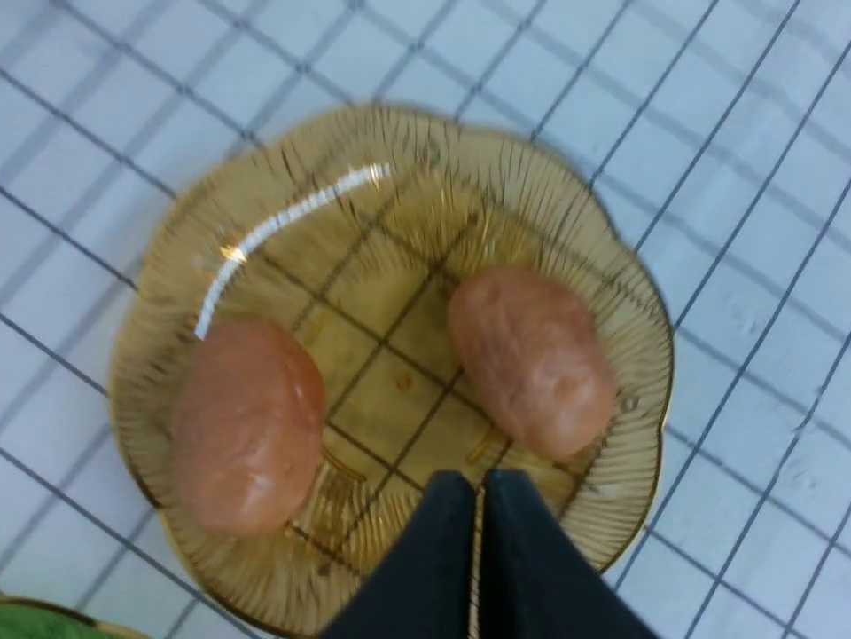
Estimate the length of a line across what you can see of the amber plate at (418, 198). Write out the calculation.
Physical span ≈ 25.3 cm
Opposite edges: (112, 421), (659, 296)
Span in pixels = √((659 - 112)² + (421 - 296)²) = 561 px
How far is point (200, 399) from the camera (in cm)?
32.4
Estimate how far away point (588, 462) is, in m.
0.389
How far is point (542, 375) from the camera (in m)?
0.344
